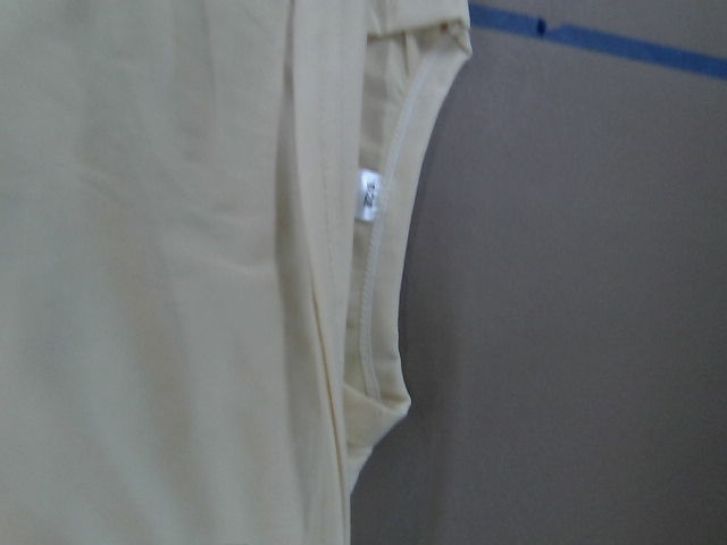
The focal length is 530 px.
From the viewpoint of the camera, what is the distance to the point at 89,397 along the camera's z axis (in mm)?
197

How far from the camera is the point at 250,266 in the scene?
0.210 metres

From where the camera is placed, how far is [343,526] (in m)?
0.203

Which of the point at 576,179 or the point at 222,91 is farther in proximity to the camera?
the point at 576,179

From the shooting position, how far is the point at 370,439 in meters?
0.206

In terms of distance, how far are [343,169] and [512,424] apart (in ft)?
0.422

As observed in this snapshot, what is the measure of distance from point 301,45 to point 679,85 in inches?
6.83

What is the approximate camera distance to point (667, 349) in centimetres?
23.2

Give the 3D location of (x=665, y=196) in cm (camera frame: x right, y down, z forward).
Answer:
(13.6, -3.3, 23.7)

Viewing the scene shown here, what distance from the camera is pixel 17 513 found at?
191mm

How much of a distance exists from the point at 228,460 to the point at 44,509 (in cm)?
6.8

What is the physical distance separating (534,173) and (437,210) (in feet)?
0.154

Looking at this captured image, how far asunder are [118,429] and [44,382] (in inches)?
1.29

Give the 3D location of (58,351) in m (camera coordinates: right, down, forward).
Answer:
(-0.115, 0.030, 0.196)

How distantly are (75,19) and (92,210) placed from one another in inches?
2.88

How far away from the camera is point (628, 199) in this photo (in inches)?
9.26

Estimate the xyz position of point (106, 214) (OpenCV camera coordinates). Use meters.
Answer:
(-0.099, -0.022, 0.201)

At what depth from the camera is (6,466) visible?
193 millimetres

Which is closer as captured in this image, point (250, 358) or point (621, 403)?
point (250, 358)

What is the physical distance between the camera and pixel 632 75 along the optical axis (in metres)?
0.239
